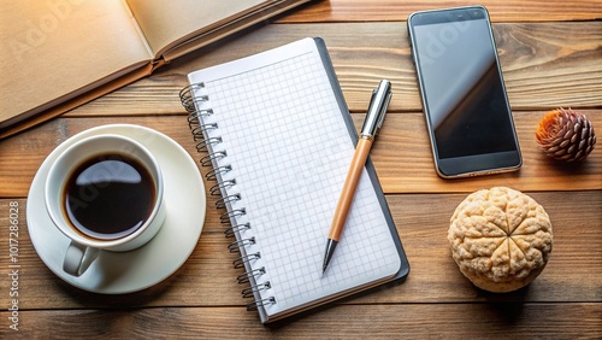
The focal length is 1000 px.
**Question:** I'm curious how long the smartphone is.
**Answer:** Roughly 138 mm.

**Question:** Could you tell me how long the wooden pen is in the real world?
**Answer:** It measures roughly 160 mm.

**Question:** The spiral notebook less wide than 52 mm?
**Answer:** no

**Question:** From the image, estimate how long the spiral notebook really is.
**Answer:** Probably 204 mm.

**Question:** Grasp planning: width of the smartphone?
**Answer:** The smartphone: about 67 mm.

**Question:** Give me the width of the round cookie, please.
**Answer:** About 79 mm, judging by the image.

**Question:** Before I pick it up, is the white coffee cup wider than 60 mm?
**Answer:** yes

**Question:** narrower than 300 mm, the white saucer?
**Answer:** yes

